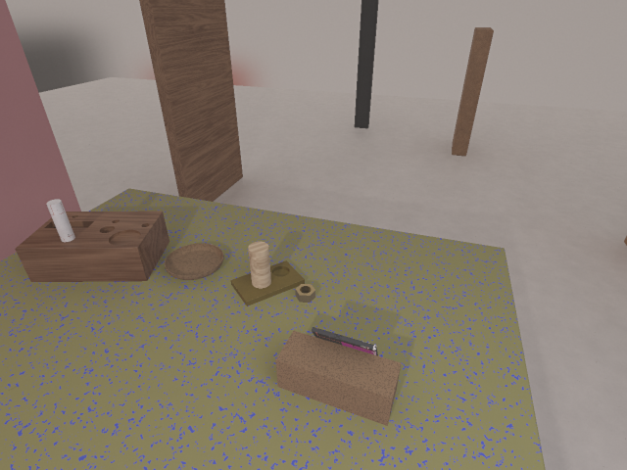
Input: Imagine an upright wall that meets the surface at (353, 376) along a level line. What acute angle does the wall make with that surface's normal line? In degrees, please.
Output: about 0°
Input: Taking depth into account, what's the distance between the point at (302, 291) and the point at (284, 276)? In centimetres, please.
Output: about 4.1 cm
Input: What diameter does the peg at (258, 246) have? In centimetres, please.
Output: about 2.9 cm
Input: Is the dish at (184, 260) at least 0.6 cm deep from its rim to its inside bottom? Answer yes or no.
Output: yes
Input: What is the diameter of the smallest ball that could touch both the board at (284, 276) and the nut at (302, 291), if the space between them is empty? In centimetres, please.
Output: about 1.2 cm
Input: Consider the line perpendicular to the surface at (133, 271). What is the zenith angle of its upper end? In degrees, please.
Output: about 90°
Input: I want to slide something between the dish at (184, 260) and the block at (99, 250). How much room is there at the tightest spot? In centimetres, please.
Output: about 1.9 cm
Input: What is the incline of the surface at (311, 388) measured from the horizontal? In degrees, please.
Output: about 90°
